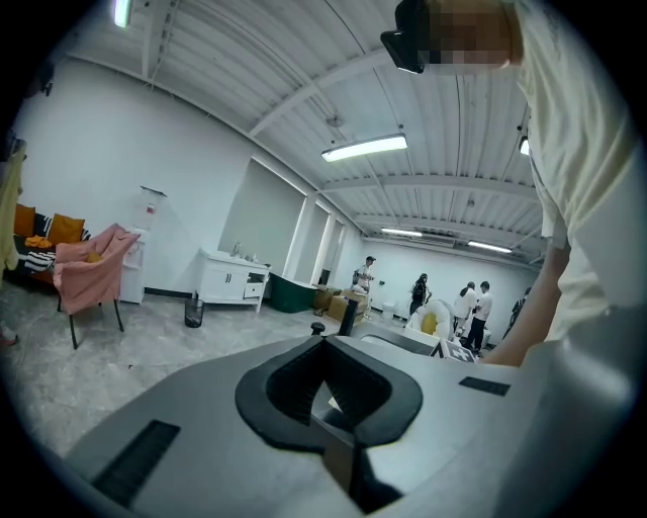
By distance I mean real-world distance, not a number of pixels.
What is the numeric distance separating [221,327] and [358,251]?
4932 mm

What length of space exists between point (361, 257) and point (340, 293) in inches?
88.09

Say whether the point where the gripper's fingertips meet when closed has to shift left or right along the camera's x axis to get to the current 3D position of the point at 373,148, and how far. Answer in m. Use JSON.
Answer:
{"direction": "right", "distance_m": 0.611}

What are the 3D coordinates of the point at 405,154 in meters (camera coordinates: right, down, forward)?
(1.240, -1.599, 1.883)

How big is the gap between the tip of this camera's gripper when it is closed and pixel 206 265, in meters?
2.21

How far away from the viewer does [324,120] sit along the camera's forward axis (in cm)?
171.3

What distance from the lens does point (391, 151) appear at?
193.0cm

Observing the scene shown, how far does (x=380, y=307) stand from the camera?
206.53 inches

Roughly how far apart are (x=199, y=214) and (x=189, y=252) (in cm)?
58.8

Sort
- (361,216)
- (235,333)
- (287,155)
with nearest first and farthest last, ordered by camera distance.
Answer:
(235,333), (287,155), (361,216)

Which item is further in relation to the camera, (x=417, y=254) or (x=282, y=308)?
(x=417, y=254)

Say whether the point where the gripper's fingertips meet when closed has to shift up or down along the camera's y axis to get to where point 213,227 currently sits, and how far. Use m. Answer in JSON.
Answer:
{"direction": "up", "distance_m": 0.567}

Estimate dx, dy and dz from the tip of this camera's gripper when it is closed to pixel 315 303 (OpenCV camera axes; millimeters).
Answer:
(-212, 1018, 3529)

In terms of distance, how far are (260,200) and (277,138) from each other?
121.1cm

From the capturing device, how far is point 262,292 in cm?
245.6

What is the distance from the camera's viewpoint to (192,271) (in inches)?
76.12

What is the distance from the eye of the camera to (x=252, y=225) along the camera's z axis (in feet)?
8.83

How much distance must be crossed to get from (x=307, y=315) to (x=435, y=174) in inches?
141.37

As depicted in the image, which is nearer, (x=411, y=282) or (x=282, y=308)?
(x=282, y=308)

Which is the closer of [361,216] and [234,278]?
[234,278]

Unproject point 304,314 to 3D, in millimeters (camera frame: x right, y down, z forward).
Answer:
(-416, 1177, 3142)

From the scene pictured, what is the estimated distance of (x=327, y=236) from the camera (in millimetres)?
4442

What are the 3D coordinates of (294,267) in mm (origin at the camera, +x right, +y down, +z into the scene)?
(-715, 201, 3639)

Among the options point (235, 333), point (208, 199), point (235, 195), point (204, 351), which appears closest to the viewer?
point (204, 351)

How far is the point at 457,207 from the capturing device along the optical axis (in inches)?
100.98

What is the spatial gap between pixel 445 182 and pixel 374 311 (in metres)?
4.53

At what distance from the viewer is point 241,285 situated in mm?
2135
